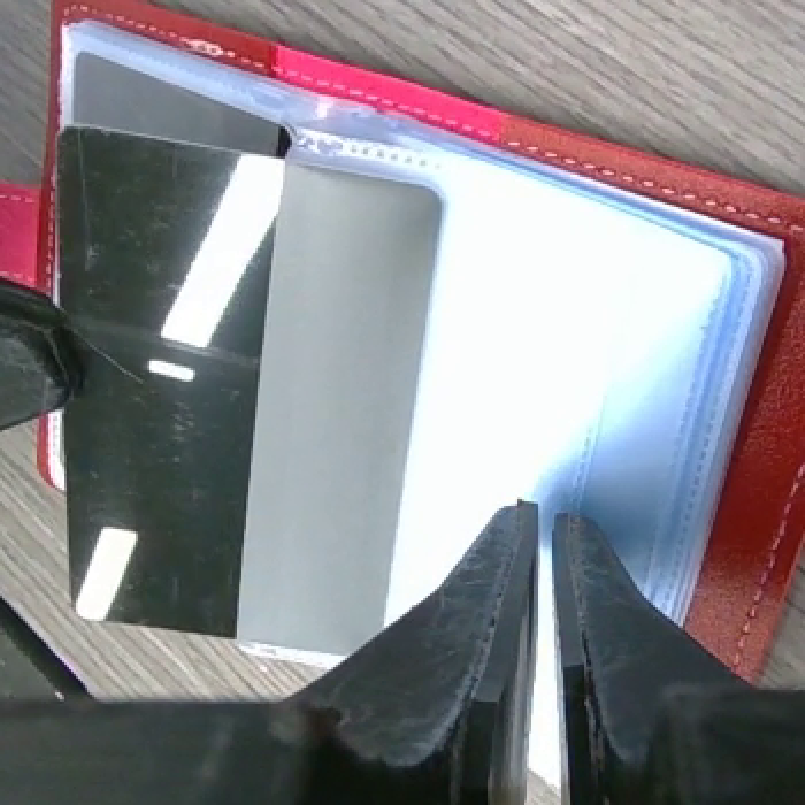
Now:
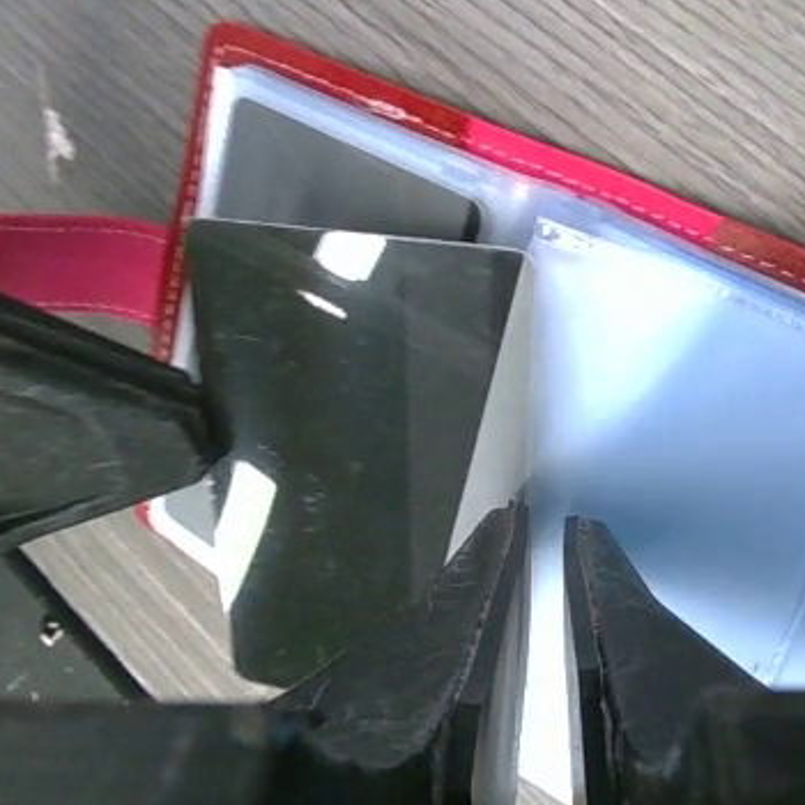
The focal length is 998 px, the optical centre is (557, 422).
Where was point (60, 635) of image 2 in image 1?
out of view
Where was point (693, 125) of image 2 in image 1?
[551, 65]
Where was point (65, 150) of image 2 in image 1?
out of view
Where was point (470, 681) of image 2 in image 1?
on the gripper
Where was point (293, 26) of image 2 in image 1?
[182, 0]
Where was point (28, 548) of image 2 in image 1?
out of view
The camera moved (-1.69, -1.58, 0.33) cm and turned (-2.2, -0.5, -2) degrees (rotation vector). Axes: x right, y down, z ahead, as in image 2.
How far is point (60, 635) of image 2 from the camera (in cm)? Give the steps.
Match in image 1: out of view, so can't triangulate
Estimated depth ~ 24.3 cm
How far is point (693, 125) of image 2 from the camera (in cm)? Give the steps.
Match in image 1: (551, 65)
Lens distortion: small
Without the rotation = (551, 65) rotated by (2.2, 0.5, 2) degrees = (573, 21)
Disparity in x = 573 - 693 = -120 px
Pixels from centre = 573 - 557 = 16 px
Depth = (focal length * move right - pixels from centre * move ahead) / disparity = (998 * (-1.69) - 16 * 0.33) / (-120) = (-1686.62 - 5.28) / (-120) = -1691.9 / (-120) = 14.1 cm
